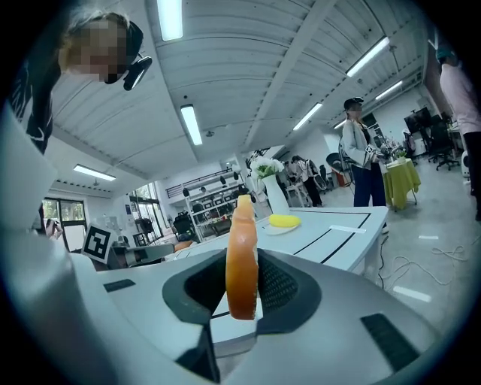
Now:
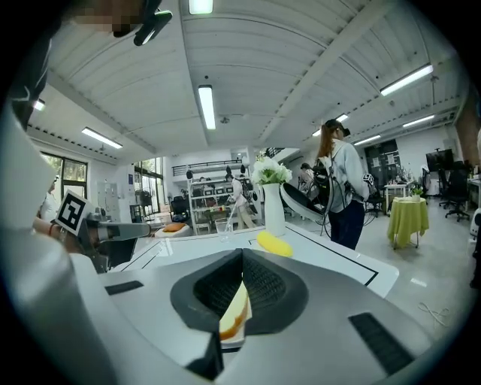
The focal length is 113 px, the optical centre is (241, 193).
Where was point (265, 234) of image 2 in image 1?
[275, 216]
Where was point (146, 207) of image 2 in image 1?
[150, 234]
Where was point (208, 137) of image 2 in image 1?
[196, 153]
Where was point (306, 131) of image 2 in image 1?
[286, 128]
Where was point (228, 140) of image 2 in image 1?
[215, 152]
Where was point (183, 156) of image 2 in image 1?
[174, 176]
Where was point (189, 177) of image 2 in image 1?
[186, 194]
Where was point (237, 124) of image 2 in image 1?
[221, 135]
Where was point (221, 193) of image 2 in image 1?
[220, 203]
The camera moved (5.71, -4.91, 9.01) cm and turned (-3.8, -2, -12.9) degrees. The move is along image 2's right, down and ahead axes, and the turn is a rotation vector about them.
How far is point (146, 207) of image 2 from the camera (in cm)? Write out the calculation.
In image 1: (150, 234)
Lens distortion: too large to triangulate
Depth ≈ 492.5 cm
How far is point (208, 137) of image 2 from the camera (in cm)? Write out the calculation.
In image 1: (196, 153)
Lens distortion: small
Without the rotation = (196, 153) rotated by (3.8, 2, 12.9) degrees = (210, 136)
Disparity in x = 210 - 208 = 2 px, too small to triangulate
Depth ≈ 343.8 cm
